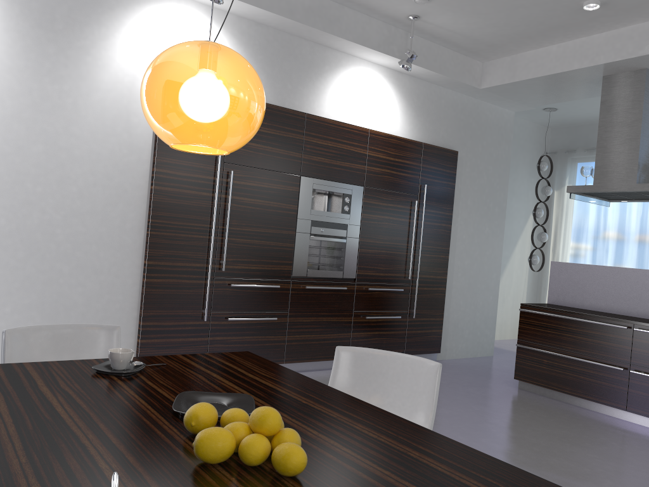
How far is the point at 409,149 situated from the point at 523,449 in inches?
134

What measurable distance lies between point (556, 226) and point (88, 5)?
7486mm

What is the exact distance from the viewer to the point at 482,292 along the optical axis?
716 cm

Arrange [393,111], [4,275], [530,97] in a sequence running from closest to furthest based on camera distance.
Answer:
[4,275], [393,111], [530,97]

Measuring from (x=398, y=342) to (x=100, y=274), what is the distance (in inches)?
130

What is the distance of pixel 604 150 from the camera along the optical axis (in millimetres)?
5593

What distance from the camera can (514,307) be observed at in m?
9.03

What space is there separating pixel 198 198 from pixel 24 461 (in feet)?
12.2

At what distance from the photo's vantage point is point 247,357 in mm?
2335

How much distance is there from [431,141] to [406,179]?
64cm

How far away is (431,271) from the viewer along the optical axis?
6492 mm

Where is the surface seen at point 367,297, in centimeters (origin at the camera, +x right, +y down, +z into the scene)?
(46, 57, 593)

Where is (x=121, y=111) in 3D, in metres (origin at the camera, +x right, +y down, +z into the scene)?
(-1.59, -1.03, 4.39)

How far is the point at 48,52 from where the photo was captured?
4.07m

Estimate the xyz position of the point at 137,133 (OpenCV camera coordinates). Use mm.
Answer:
(-1492, -876, 4478)

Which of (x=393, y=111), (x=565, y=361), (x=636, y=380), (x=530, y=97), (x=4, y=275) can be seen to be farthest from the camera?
(x=530, y=97)

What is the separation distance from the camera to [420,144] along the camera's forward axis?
6272 mm

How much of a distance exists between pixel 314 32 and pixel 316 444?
14.7 ft

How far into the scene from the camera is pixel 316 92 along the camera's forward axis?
18.0 feet

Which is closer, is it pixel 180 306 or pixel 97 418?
pixel 97 418

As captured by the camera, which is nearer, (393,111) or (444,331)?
(393,111)

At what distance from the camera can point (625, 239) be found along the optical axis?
8.21 metres

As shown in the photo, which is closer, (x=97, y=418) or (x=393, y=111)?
(x=97, y=418)
